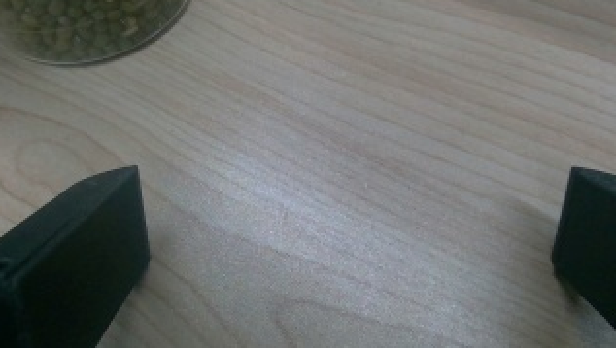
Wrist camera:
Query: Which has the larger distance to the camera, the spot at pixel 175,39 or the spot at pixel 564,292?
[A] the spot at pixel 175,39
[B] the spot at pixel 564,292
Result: [A]
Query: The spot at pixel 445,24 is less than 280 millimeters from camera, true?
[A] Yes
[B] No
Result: [A]
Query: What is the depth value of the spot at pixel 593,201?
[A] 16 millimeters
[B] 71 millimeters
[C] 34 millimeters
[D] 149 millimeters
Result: [B]
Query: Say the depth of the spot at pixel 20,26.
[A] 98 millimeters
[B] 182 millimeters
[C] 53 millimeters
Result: [A]
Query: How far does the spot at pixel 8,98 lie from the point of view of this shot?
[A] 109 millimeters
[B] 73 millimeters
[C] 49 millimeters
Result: [A]
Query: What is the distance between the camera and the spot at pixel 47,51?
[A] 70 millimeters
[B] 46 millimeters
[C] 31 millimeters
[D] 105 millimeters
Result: [D]
